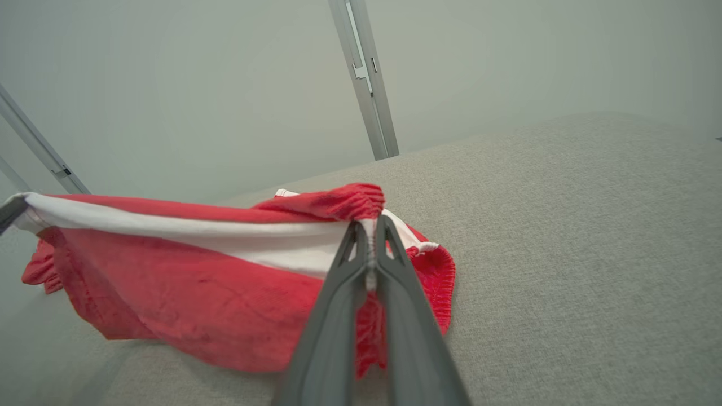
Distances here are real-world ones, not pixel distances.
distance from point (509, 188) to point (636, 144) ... 17.1cm
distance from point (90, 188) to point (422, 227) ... 113.6cm
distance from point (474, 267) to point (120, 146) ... 102.7cm
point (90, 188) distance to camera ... 88.7cm
